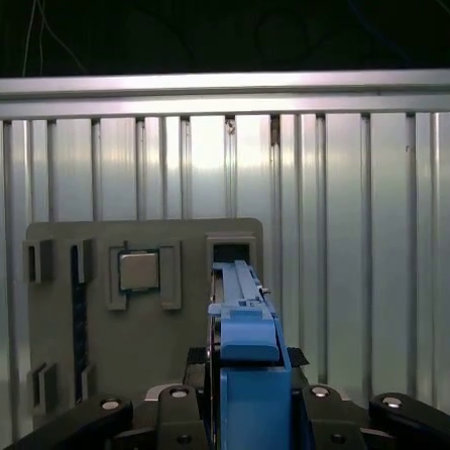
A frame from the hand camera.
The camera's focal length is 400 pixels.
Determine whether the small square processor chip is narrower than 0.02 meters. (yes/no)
No
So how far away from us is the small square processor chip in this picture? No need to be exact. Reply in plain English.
The picture puts the small square processor chip at a depth of 0.34 meters.
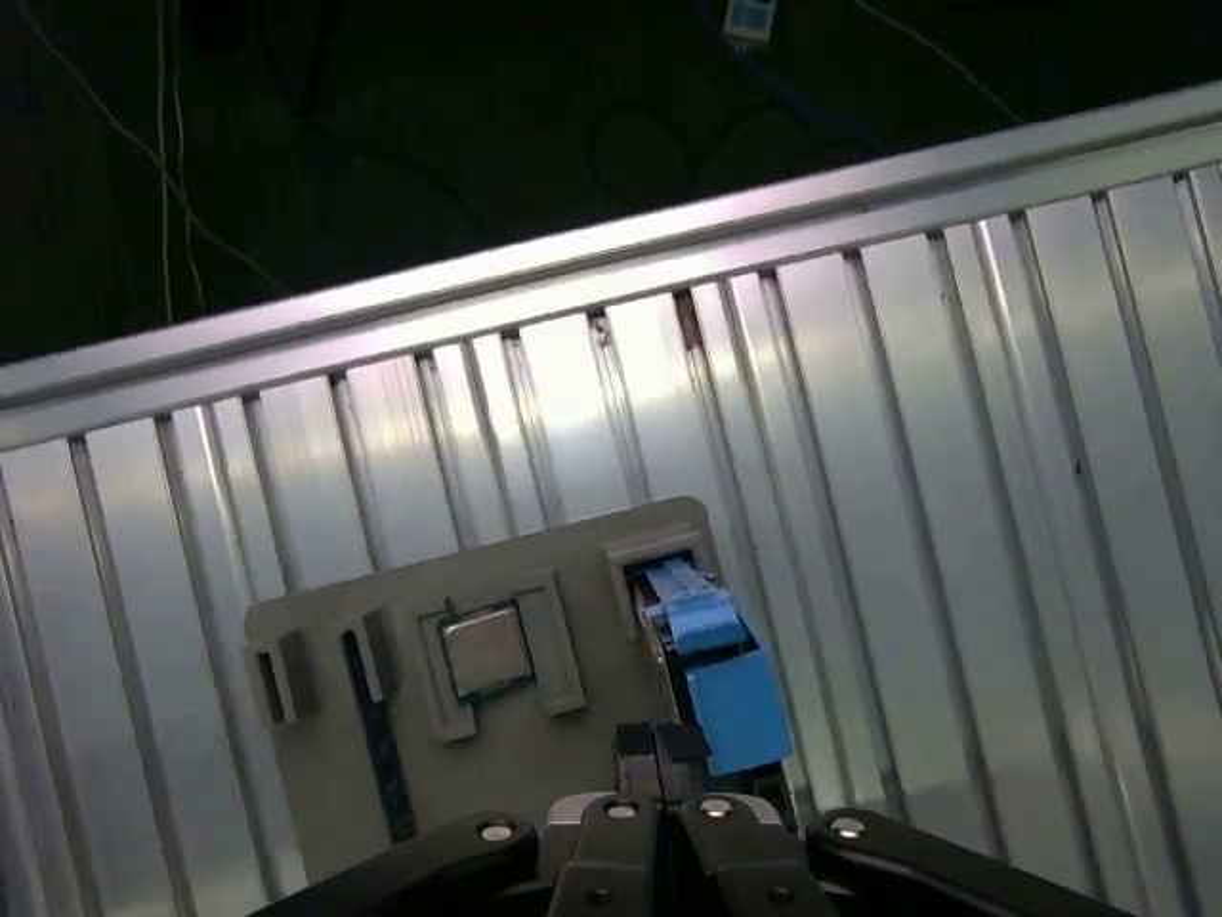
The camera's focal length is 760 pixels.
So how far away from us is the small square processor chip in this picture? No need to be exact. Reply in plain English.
The picture puts the small square processor chip at a depth of 0.32 meters.
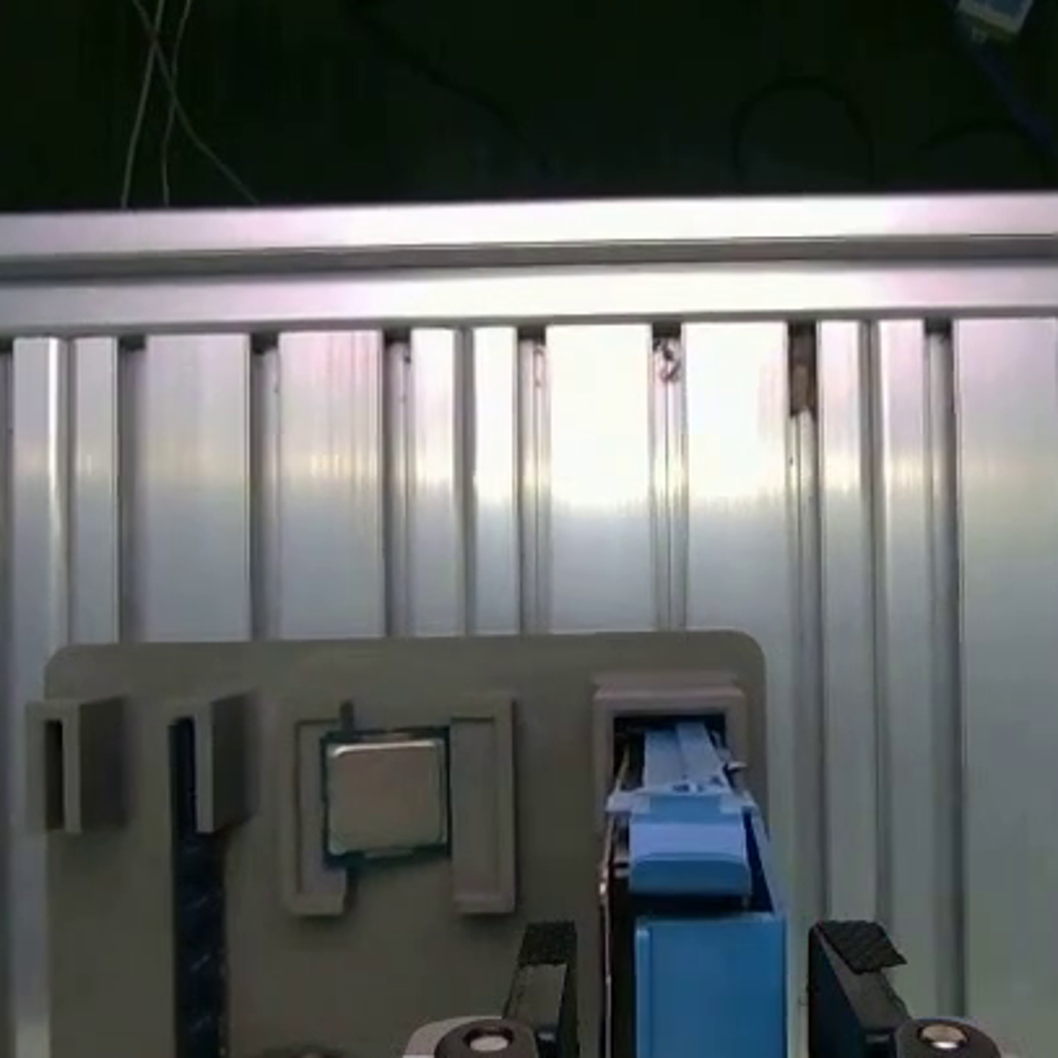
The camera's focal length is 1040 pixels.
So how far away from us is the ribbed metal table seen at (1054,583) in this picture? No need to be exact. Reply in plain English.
The picture puts the ribbed metal table at a depth of 0.30 meters.
